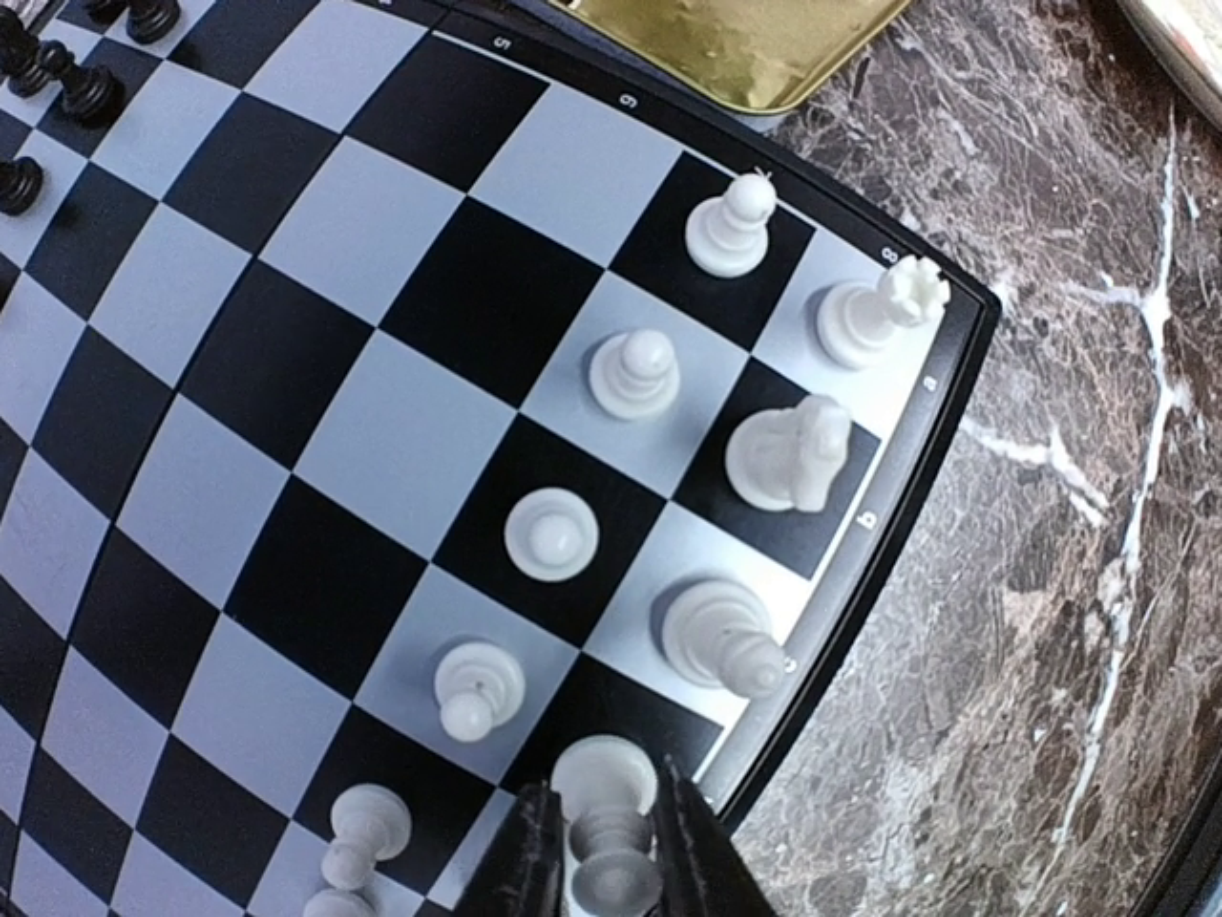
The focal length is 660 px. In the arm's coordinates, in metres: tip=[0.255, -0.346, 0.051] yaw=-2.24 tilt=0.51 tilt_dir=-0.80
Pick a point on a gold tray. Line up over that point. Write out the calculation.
Gold tray: at (757, 56)
Spot straight below the gripper: (610, 808)
Gap right in the picture ≈ 0.044 m
Gap up in the picture ≈ 0.159 m
Picture right, in the arm's axes = (cos(yaw), sin(yaw)) = (cos(-2.24), sin(-2.24)) = (-0.620, -0.784)
Picture up, in the arm's axes = (-sin(yaw), cos(yaw)) = (0.784, -0.620)
Move = gap right × picture right + gap up × picture up = 0.044 × (-0.620, -0.784) + 0.159 × (0.784, -0.620) = (0.097, -0.133) m
Goal = tip + move = (0.255, -0.346) + (0.097, -0.133) = (0.352, -0.479) m
Distance to move = √(0.097² + (-0.133)²) = 0.165 m
Lined up before the move (within 0.02 m)? 0.165 ≥ 0.02, so no
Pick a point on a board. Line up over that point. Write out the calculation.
Board: at (312, 300)
Spot straight below the gripper: (610, 808)
Gap right in the picture ≈ -0.054 m
Gap up in the picture ≈ 0.087 m
Picture right, in the arm's axes = (cos(yaw), sin(yaw)) = (cos(-2.24), sin(-2.24)) = (-0.620, -0.784)
Picture up, in the arm's axes = (-sin(yaw), cos(yaw)) = (0.784, -0.620)
Move = gap right × picture right + gap up × picture up = -0.054 × (-0.620, -0.784) + 0.087 × (0.784, -0.620) = (0.102, -0.012) m
Goal = tip + move = (0.255, -0.346) + (0.102, -0.012) = (0.357, -0.358) m
Distance to move = √(0.102² + (-0.012)²) = 0.103 m
Lined up before the move (within 0.02 m)? 0.103 ≥ 0.02, so no
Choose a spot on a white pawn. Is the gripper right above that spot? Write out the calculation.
White pawn: at (728, 228)
Spot straight below the gripper: (610, 808)
Gap right in the picture ≈ 0.025 m
Gap up in the picture ≈ 0.096 m
Picture right, in the arm's axes = (cos(yaw), sin(yaw)) = (cos(-2.24), sin(-2.24)) = (-0.620, -0.784)
Picture up, in the arm's axes = (-sin(yaw), cos(yaw)) = (0.784, -0.620)
Move = gap right × picture right + gap up × picture up = 0.025 × (-0.620, -0.784) + 0.096 × (0.784, -0.620) = (0.060, -0.079) m
Goal = tip + move = (0.255, -0.346) + (0.060, -0.079) = (0.315, -0.425) m
Distance to move = √(0.060² + (-0.079)²) = 0.099 m
Lined up (within 0.02 m)? 0.099 ≥ 0.02, so no
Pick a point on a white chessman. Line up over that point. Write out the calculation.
White chessman: at (860, 319)
Spot straight below the gripper: (610, 808)
Gap right in the picture ≈ 0.049 m
Gap up in the picture ≈ 0.080 m
Picture right, in the arm's axes = (cos(yaw), sin(yaw)) = (cos(-2.24), sin(-2.24)) = (-0.620, -0.784)
Picture up, in the arm's axes = (-sin(yaw), cos(yaw)) = (0.784, -0.620)
Move = gap right × picture right + gap up × picture up = 0.049 × (-0.620, -0.784) + 0.080 × (0.784, -0.620) = (0.032, -0.088) m
Goal = tip + move = (0.255, -0.346) + (0.032, -0.088) = (0.287, -0.434) m
Distance to move = √(0.032² + (-0.088)²) = 0.094 m
Lined up before the move (within 0.02 m)? 0.094 ≥ 0.02, so no
